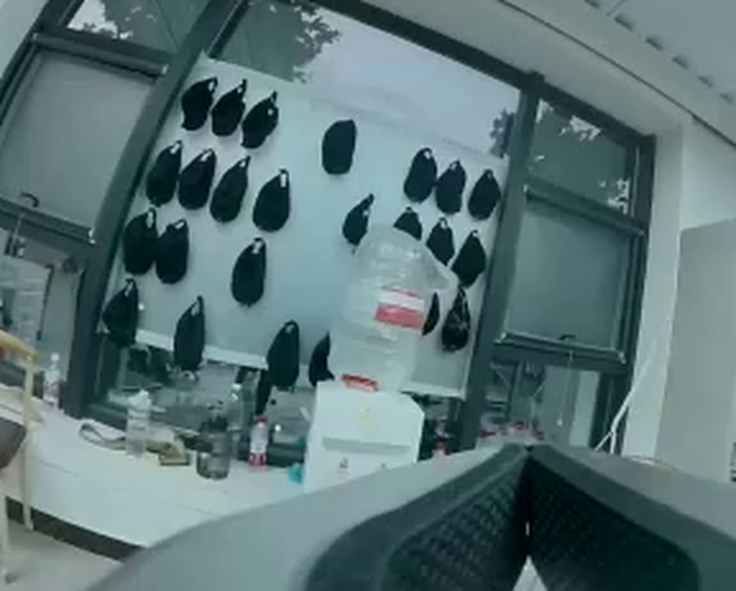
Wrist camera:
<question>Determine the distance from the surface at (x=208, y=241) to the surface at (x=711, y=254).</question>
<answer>Approximately 234cm.</answer>
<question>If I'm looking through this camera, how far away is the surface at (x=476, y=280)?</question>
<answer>Approximately 181cm.</answer>
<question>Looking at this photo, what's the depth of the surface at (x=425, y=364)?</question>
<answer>Approximately 180cm.</answer>
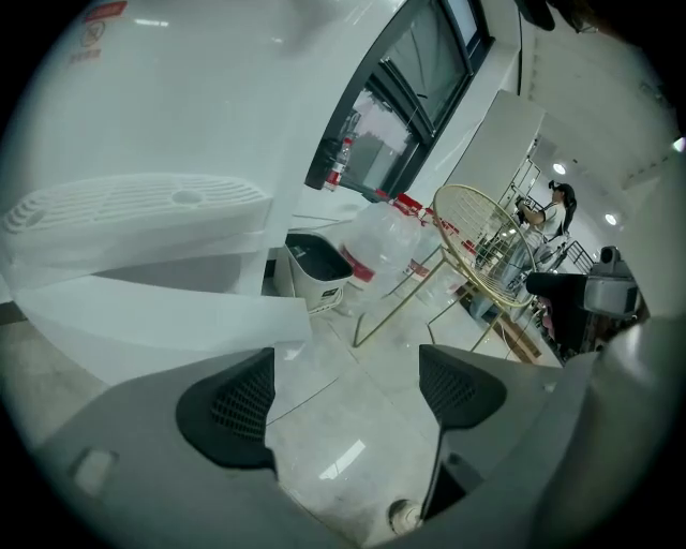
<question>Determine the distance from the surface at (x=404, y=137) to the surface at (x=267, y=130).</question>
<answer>Approximately 144cm.</answer>
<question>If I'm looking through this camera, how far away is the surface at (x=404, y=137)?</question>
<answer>Approximately 104cm.</answer>
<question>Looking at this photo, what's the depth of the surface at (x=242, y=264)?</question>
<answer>Approximately 20cm.</answer>
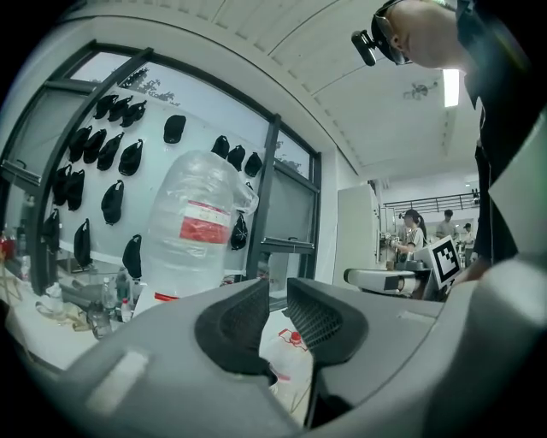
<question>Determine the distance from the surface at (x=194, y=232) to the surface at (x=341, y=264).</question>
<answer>Approximately 152cm.</answer>
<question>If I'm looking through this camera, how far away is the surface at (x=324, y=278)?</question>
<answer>Approximately 143cm.</answer>
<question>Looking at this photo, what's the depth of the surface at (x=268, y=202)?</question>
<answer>Approximately 118cm.</answer>
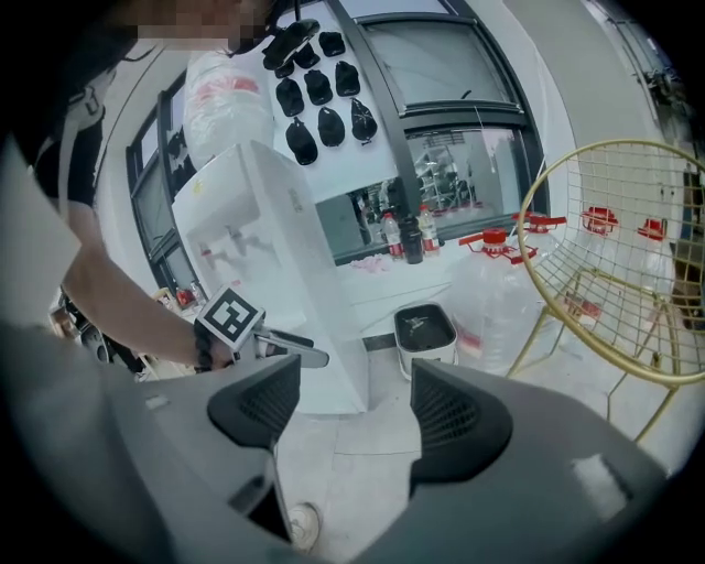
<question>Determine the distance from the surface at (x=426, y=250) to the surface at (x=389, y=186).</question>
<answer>Approximately 45cm.</answer>
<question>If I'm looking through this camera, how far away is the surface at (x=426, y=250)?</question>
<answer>Approximately 69cm.</answer>
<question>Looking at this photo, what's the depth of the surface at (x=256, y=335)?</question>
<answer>Approximately 20cm.</answer>
